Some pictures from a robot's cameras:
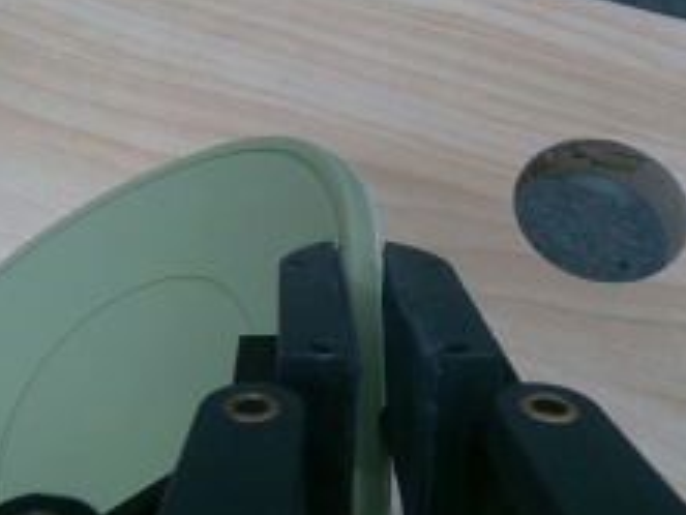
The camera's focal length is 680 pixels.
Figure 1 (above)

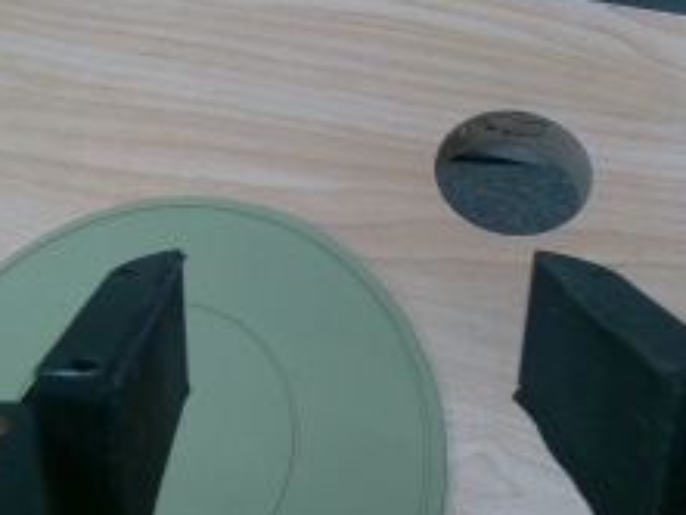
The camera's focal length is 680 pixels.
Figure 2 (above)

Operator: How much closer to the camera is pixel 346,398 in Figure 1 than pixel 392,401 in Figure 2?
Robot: 114 mm.
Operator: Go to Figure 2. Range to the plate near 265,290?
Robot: 208 mm.
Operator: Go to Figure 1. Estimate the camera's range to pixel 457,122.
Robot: 221 mm.
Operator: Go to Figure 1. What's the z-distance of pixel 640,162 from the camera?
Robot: 217 mm.
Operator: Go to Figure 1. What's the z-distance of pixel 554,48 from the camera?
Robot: 234 mm.
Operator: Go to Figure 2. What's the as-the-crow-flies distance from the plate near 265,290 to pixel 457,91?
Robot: 101 mm.
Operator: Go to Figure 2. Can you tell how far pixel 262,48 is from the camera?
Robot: 258 mm.
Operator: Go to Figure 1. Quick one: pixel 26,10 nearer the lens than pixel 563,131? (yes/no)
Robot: No.
